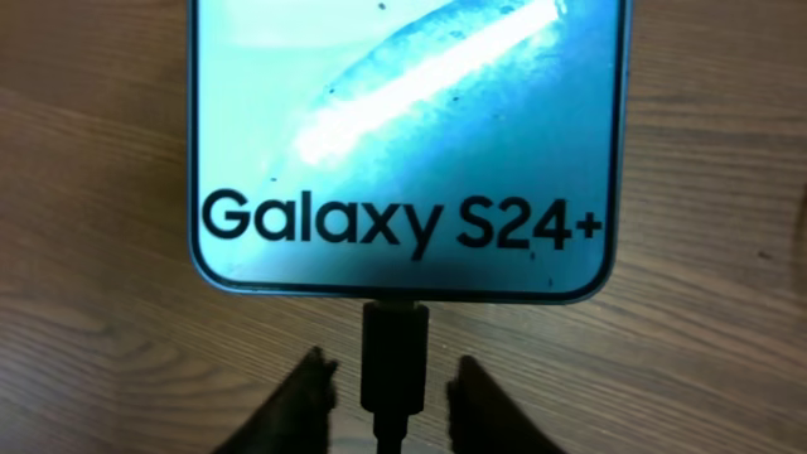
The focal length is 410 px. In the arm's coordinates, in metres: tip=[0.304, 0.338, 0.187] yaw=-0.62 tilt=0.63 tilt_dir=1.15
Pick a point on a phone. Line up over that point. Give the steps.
Phone: at (407, 121)
Spot straight below the gripper: (398, 375)
Error right in the image ≈ 0.006 m
Error up in the image ≈ 0.047 m
Image right, in the arm's axes = (cos(yaw), sin(yaw)) = (cos(-0.62), sin(-0.62)) = (0.814, -0.581)
Image up, in the arm's axes = (-sin(yaw), cos(yaw)) = (0.581, 0.814)
Move = error right × image right + error up × image up = 0.006 × (0.814, -0.581) + 0.047 × (0.581, 0.814) = (0.032, 0.035) m
Target = tip + move = (0.304, 0.338) + (0.032, 0.035) = (0.336, 0.373) m
Distance to move = √(0.032² + 0.035²) = 0.047 m
Lined up before moving (within 0.02 m)? 0.047 ≥ 0.02, so no
